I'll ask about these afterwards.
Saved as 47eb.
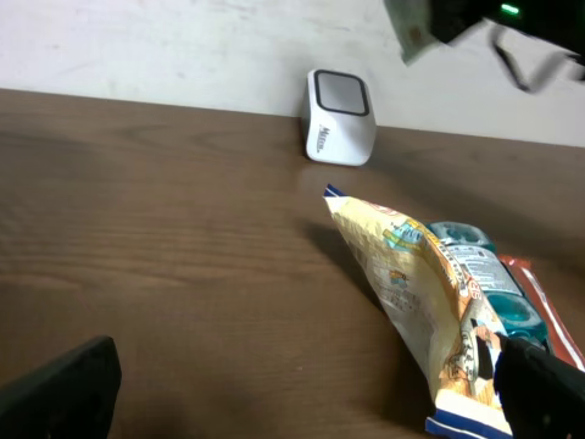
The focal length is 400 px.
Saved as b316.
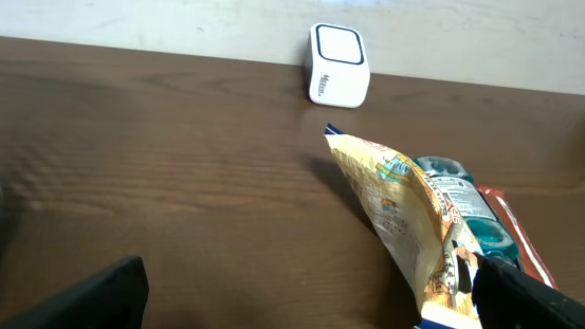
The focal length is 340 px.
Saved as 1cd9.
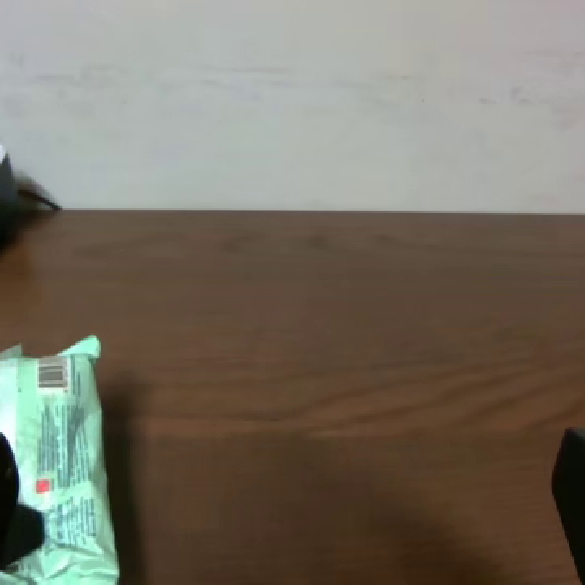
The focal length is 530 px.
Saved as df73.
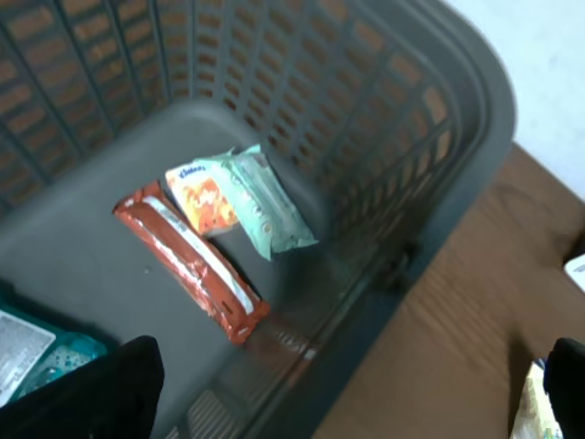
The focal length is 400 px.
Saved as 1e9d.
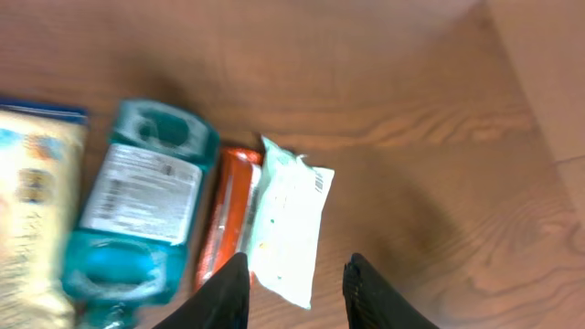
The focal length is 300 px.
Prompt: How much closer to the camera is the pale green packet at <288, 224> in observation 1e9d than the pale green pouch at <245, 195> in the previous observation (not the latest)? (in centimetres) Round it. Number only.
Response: 16

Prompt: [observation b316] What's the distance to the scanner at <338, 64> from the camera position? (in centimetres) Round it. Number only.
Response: 50

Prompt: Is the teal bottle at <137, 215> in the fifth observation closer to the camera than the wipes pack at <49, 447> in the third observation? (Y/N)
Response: Y

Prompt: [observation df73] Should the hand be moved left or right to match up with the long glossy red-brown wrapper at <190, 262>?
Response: left

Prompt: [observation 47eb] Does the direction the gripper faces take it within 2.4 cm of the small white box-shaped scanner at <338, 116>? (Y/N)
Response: N

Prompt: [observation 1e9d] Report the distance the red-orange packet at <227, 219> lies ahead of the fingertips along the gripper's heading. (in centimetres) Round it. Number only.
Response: 11

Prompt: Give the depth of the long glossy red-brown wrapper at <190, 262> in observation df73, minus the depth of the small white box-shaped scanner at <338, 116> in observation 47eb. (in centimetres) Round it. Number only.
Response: -13

